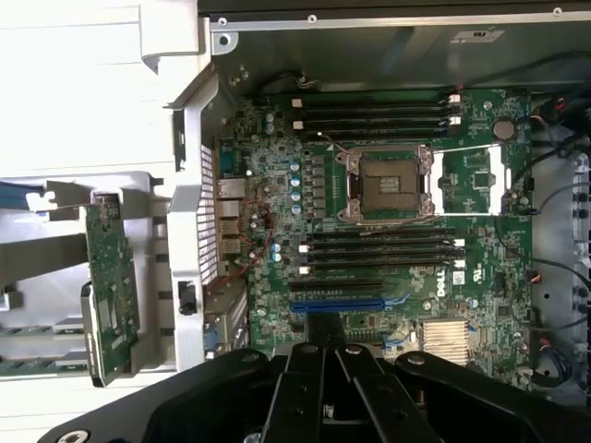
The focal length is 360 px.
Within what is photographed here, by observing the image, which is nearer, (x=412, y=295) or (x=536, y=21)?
(x=536, y=21)

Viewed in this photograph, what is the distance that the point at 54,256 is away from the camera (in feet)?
1.03

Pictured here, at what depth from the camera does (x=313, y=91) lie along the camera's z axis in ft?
1.15

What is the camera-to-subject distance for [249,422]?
0.10 metres

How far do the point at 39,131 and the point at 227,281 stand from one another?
0.26m

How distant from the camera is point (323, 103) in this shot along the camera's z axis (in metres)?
0.35

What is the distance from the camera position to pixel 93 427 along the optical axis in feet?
0.24

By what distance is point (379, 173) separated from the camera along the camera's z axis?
1.164ft

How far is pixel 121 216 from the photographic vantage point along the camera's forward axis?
339 mm

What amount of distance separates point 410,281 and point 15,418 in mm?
444

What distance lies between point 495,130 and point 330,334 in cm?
31.4

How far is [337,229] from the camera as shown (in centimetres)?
36.0

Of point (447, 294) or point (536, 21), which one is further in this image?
point (447, 294)

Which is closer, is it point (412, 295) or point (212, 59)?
point (212, 59)

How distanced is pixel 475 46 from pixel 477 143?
119mm

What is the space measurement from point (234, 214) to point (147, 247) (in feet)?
0.37

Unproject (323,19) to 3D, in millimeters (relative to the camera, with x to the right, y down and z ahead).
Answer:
(16, -117, 204)

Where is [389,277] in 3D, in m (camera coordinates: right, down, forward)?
(0.094, 0.051, 0.362)

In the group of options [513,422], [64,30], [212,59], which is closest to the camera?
[513,422]

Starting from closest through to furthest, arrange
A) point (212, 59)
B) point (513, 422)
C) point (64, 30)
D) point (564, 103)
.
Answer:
point (513, 422) → point (212, 59) → point (564, 103) → point (64, 30)

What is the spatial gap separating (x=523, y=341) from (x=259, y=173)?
31.6 centimetres

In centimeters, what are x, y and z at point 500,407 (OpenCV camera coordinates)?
(4.6, 4.1, 8.1)

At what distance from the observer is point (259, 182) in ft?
1.17
